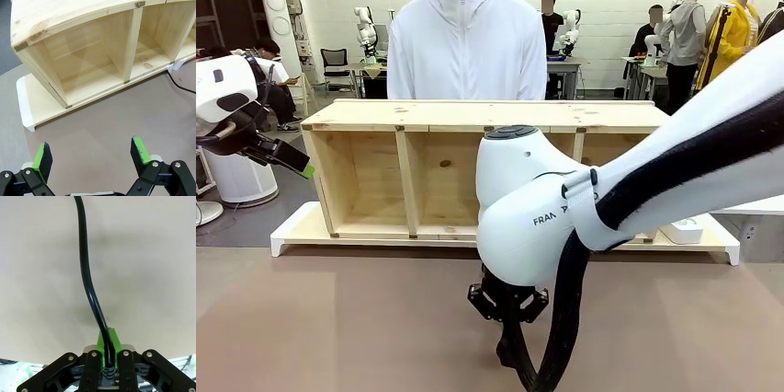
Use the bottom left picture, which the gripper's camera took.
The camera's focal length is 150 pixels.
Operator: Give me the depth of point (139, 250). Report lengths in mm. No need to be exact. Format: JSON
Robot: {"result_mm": 186}
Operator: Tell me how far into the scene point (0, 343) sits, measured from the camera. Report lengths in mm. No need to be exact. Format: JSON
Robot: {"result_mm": 262}
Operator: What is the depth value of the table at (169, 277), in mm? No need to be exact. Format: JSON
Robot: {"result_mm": 195}
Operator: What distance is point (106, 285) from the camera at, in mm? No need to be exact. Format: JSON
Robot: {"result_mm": 205}
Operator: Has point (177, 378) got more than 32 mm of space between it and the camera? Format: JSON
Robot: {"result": true}
